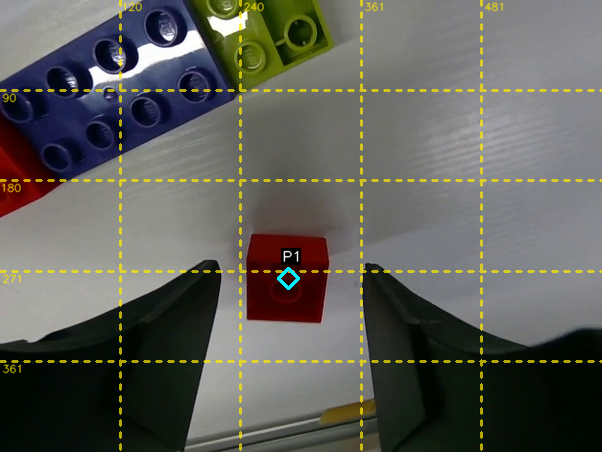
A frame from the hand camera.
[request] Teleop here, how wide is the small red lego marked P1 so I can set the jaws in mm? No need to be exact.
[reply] 31
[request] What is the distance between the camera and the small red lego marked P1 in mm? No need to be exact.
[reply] 145
